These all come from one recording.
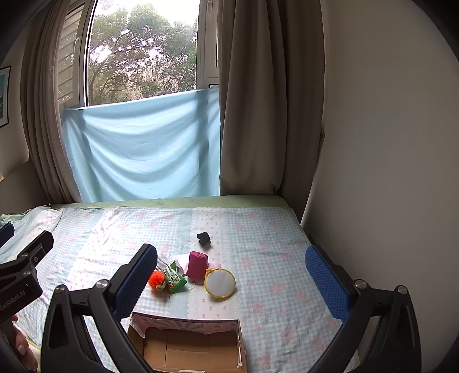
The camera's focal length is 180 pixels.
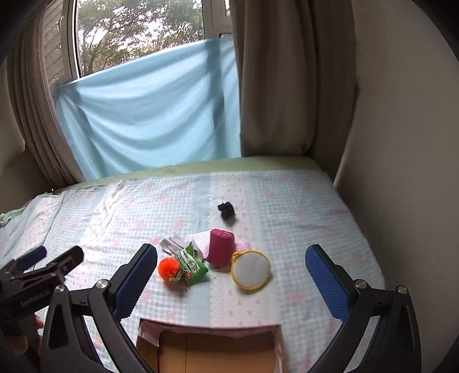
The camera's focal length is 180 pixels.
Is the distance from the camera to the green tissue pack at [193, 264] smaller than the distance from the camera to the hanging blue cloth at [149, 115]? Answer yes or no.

Yes

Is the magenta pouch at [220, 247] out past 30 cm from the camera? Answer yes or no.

Yes

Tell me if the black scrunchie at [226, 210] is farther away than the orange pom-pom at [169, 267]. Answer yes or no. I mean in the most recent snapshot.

Yes

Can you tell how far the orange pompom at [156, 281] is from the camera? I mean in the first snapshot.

52.6 cm

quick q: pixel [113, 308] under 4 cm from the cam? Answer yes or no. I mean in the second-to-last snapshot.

No

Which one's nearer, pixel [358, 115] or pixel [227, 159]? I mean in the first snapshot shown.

Pixel [358, 115]

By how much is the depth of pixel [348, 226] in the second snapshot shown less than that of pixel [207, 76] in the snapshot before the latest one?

35.4 cm

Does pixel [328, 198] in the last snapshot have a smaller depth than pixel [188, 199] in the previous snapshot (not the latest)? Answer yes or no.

Yes

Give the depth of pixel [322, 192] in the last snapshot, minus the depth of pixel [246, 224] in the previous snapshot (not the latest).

-19.4 cm

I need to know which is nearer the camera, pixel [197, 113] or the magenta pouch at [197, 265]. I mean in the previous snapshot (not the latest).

The magenta pouch at [197, 265]

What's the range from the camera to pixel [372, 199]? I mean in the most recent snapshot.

60.4 cm

